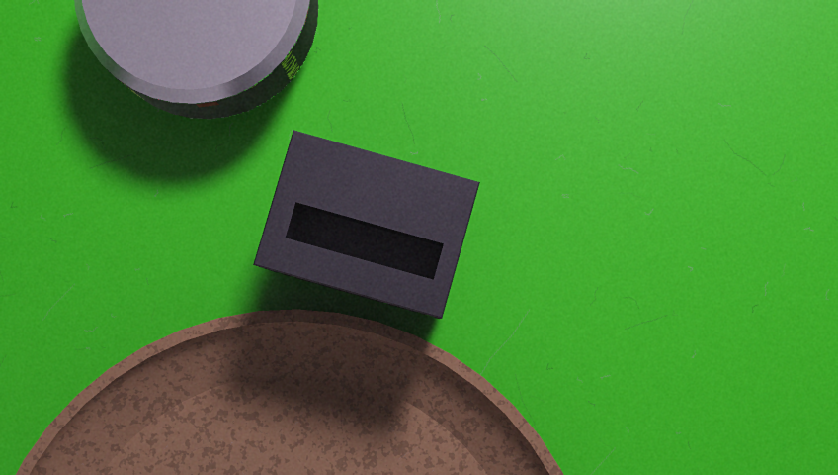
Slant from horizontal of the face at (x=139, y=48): 0°
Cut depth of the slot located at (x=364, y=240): 0.014 m
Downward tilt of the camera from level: 85°
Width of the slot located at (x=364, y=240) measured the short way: 0.012 m
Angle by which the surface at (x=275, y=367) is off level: 23°
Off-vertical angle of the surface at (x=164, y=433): 90°
